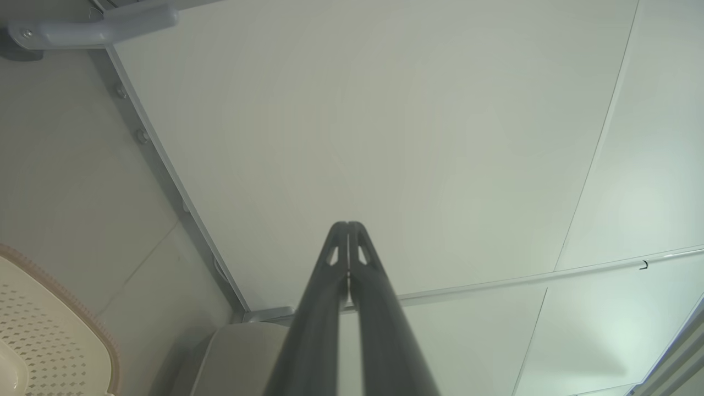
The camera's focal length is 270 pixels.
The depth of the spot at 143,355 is 22.7 inches.
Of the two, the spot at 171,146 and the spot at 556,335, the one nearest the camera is the spot at 171,146.
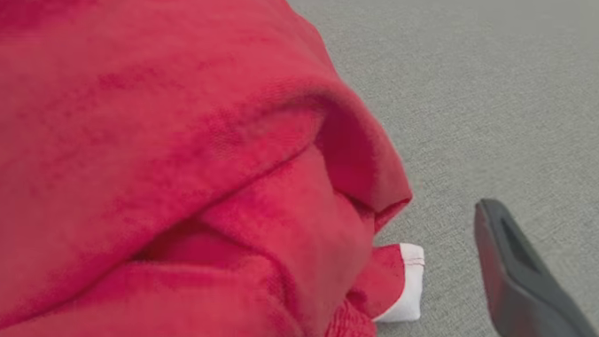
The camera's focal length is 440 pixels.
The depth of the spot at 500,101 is 11.4 inches.
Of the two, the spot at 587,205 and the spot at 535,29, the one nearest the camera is the spot at 587,205.
